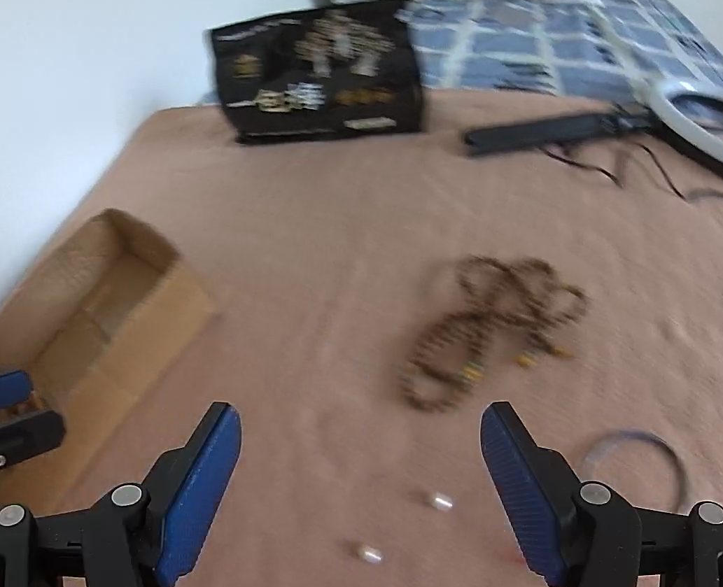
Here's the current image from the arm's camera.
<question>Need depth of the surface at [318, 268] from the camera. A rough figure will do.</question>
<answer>Approximately 13 in.</answer>
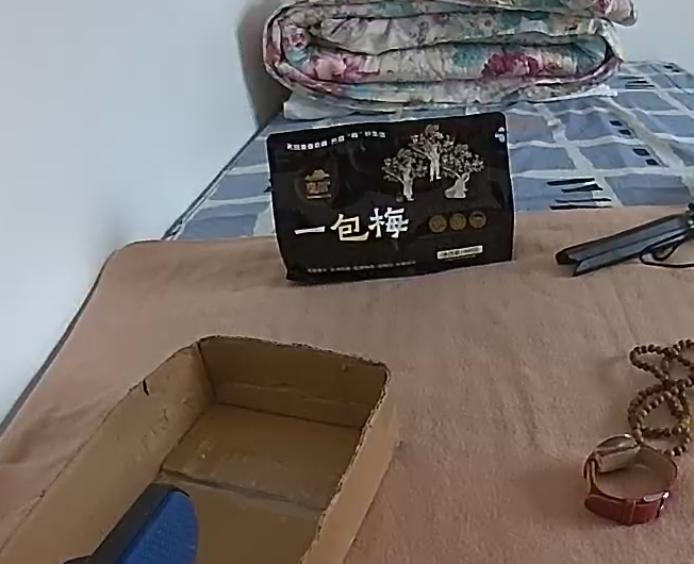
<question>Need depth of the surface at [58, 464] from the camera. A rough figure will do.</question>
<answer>Approximately 19 in.</answer>
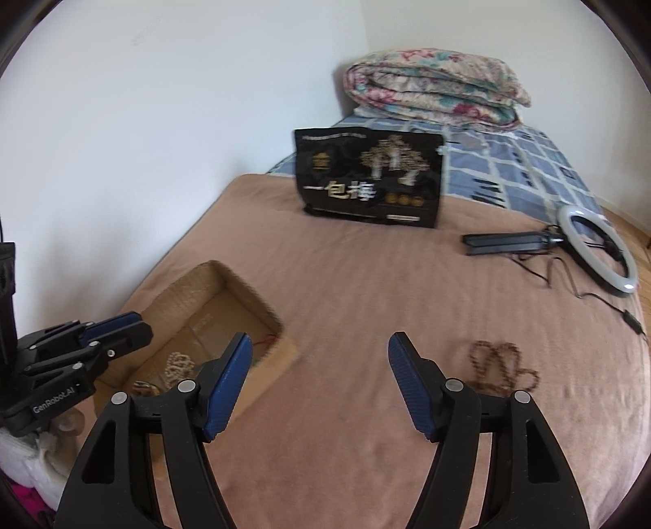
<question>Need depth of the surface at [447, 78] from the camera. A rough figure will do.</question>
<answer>Approximately 24 in.</answer>
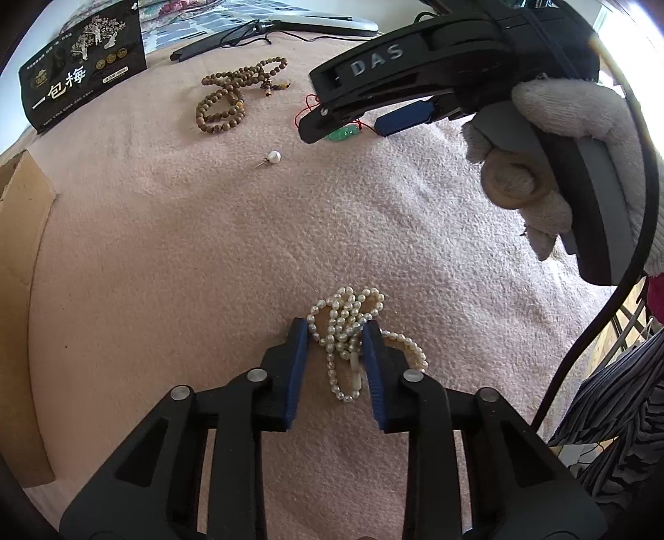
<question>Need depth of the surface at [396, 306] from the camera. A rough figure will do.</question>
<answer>Approximately 5 in.</answer>
